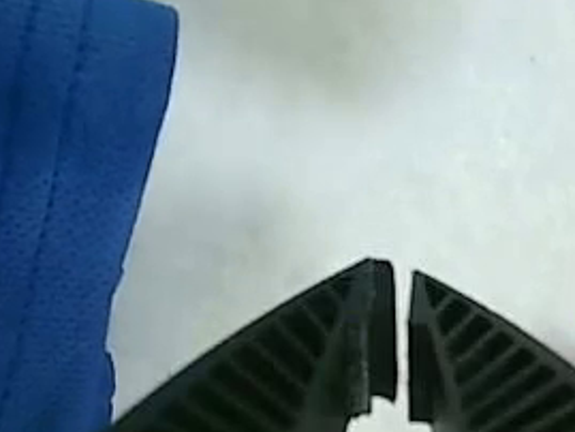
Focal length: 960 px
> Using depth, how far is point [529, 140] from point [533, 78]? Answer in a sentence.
The vector from point [529, 140] to point [533, 78] has a length of 0.010 meters.
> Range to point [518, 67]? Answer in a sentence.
The camera is separated from point [518, 67] by 0.135 meters.
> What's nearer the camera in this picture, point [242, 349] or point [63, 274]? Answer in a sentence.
Of point [63, 274] and point [242, 349], the one nearer the lens is point [242, 349].
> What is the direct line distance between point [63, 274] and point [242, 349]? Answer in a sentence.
In the real scene, point [63, 274] and point [242, 349] are separated by 0.055 meters, point to point.
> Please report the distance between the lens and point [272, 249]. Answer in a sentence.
The camera is separated from point [272, 249] by 0.157 meters.
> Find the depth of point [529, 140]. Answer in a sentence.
The distance between the lens and point [529, 140] is 0.140 meters.
